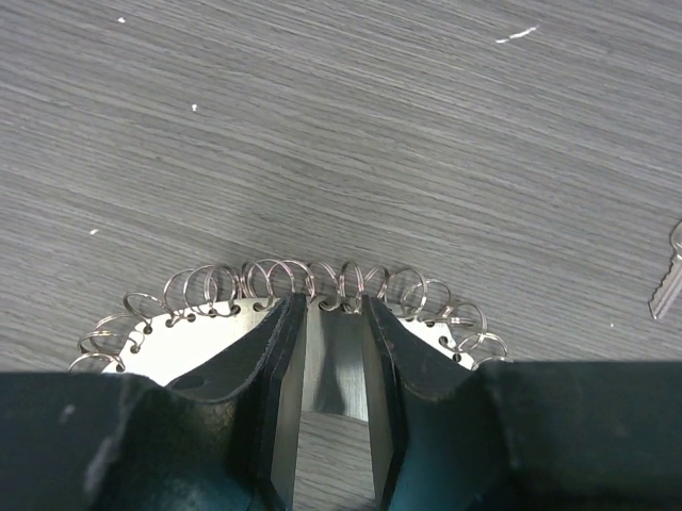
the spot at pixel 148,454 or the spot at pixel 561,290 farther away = the spot at pixel 561,290
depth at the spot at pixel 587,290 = 19.0 cm
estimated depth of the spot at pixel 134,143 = 18.9 cm
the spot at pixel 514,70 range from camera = 20.0 cm
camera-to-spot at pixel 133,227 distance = 18.5 cm
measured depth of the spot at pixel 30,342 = 17.8 cm
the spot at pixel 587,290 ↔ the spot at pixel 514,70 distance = 11.0 cm
